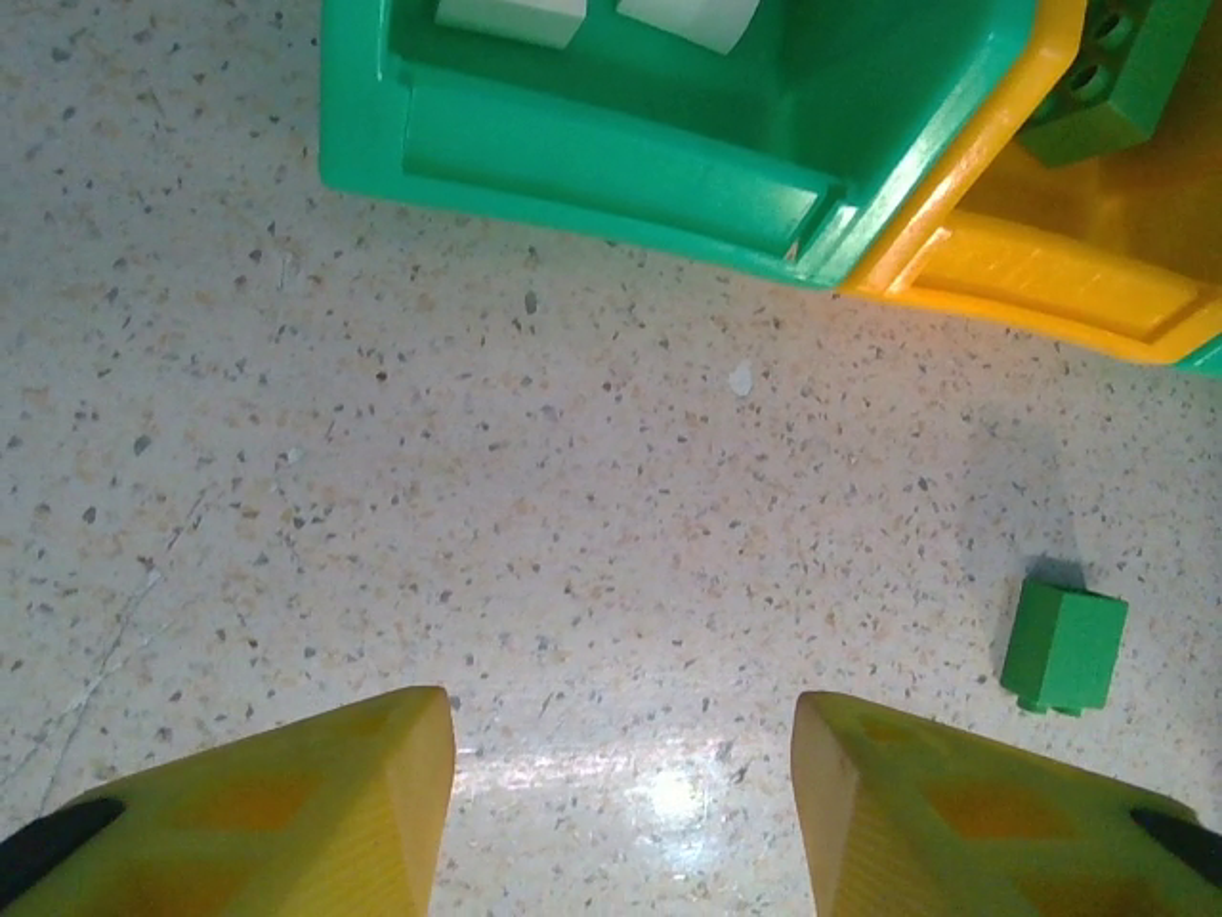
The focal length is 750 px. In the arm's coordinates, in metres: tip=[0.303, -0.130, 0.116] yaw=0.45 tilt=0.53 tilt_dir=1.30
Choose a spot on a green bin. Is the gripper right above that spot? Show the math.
Green bin: pixel (575, 172)
Spot straight below the gripper: (477, 559)
Error right in the picture ~ 0.014 m
Error up in the picture ~ 0.087 m
Picture right, in the arm's axes = (cos(yaw), sin(yaw)) = (cos(0.45), sin(0.45)) = (0.900, 0.435)
Picture up, in the arm's axes = (-sin(yaw), cos(yaw)) = (-0.435, 0.900)
Move = error right * picture right + error up * picture up = 0.014 * (0.900, 0.435) + 0.087 * (-0.435, 0.900) = (-0.025, 0.084) m
Target = tip + move = (0.303, -0.130) + (-0.025, 0.084) = (0.278, -0.046) m
Length of the move = sqrt((-0.025)**2 + 0.084**2) = 0.088 m
Lined up (within 0.02 m)? 0.088 >= 0.02, so no
